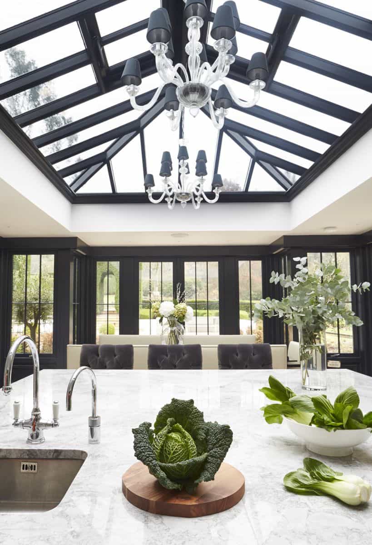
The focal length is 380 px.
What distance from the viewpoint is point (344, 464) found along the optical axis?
111 centimetres

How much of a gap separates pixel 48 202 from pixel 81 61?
1827 millimetres

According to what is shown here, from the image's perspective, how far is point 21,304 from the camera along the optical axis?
622 cm

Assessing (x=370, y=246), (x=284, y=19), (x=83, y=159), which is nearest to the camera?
(x=284, y=19)

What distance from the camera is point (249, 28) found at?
10.0 ft

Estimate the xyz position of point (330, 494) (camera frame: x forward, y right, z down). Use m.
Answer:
(0.92, 0.35, 0.54)

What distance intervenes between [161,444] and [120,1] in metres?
3.00

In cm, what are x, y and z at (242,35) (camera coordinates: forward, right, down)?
(318, 47, -199)

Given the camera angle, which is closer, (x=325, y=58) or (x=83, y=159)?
(x=325, y=58)

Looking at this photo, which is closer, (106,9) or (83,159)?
(106,9)

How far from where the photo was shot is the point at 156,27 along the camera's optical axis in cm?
165

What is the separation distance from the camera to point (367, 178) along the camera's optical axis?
328 centimetres

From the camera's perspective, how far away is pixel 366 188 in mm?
3520

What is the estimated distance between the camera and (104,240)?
21.3ft

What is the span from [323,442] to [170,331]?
2658 millimetres

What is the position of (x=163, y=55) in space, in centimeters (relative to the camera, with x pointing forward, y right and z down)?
(172, -10, -98)

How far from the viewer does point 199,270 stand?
284 inches

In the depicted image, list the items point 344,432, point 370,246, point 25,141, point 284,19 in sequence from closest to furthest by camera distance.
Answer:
point 344,432, point 284,19, point 25,141, point 370,246

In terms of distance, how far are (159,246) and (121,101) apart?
328 cm

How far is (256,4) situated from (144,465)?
10.4ft

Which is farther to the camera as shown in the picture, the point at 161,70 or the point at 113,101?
the point at 113,101

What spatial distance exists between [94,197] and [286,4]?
3663mm

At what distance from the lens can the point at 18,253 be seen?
20.5ft
